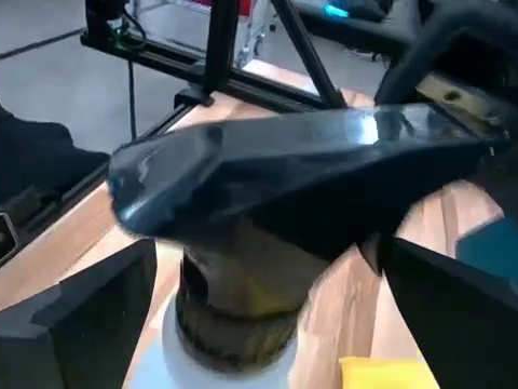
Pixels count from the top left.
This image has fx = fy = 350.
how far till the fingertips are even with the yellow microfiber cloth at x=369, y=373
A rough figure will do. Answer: 11 cm
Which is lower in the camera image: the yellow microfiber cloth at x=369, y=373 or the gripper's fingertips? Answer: the yellow microfiber cloth at x=369, y=373
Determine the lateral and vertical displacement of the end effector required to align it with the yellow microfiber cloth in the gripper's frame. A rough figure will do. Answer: right: 9 cm, down: 17 cm
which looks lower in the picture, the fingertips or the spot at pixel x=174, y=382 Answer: the spot at pixel x=174, y=382
